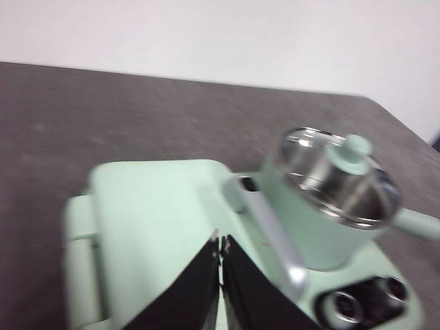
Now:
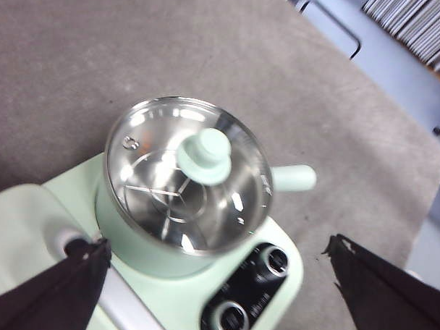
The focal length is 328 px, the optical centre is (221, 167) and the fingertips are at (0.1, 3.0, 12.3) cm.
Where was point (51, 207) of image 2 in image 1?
[226, 173]
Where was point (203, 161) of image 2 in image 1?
[348, 154]
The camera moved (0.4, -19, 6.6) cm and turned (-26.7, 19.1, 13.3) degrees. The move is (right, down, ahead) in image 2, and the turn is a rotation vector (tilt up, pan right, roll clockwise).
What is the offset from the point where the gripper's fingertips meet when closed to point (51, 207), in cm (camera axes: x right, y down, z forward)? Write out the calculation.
Same point in image 1: (226, 173)
Lens distortion: small
Corrected for the turn = (226, 173) rotated by (26.7, -19.1, -13.3) degrees = (87, 18)
Parallax in y = 18 − 207 = -189 px
Pixels from centre = 18 − 167 = -149 px
Depth = (focal length × move down − pixels from centre × move ahead) / parallax = (328 × (-19) − (-149) × 6.6) / (-189) = (-6232 − (-983.4)) / (-189) = -5248.6 / (-189) = 27.8 cm
Right of the camera ≈ -14.2 cm
Down from the camera ≈ 3.4 cm
From the fingertips = (right, down, depth) − fingertips = (-14.2, 3.4, 27.8) − (0.1, 3.0, 12.3) = (-14.3, 0.4, 15.5) cm
Between the fingers? no
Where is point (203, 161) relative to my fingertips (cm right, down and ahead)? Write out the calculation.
Same point in image 1: (348, 154)
Lens distortion: small
Corrected for the turn = (348, 154) rotated by (26.7, -19.1, -13.3) degrees = (216, -27)
Parallax in y = -27 − 161 = -188 px
Pixels from centre = -27 − 167 = -194 px
Depth = (focal length × move down − pixels from centre × move ahead) / parallax = (328 × (-19) − (-194) × 6.6) / (-188) = (-6232 − (-1280.4)) / (-188) = -4951.6 / (-188) = 26.3 cm
Right of the camera = (x − centre x) × depth / focal length = (203 − 221) × 26.3 / 328 = -1.4 cm
Down from the camera = (y − centre y) × depth / focal length = (161 − 167) × 26.3 / 328 = -0.5 cm
From the fingertips = (right, down, depth) − fingertips = (-1.4, -0.5, 26.3) − (0.1, 3.0, 12.3) = (-1.5, -3.5, 14.0) cm
Between the fingers? no
